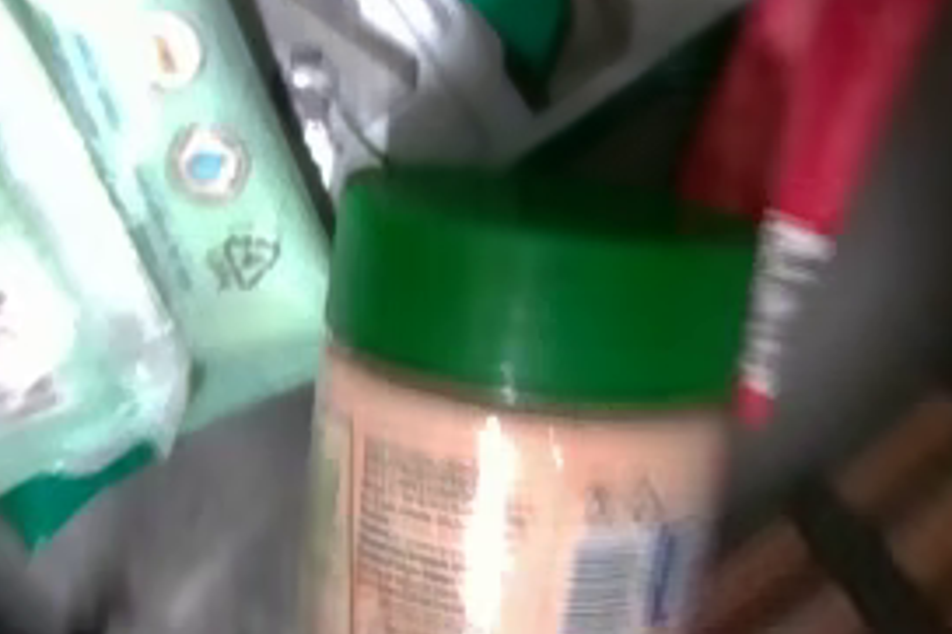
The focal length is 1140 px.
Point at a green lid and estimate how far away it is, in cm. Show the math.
Position in the image: (551, 292)
Opposite edges: (334, 262), (743, 317)
Apparent span = sqrt((743 - 334)^2 + (317 - 262)^2) = 413 px
Physical span ≈ 5.9 cm
Depth = focal length * physical span / apparent span = 1140 * 5.9 / 413 = 16.3 cm
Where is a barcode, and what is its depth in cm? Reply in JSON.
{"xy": [610, 551], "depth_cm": 16.2}
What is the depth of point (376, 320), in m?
0.162
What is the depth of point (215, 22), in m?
0.182
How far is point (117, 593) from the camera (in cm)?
23.3
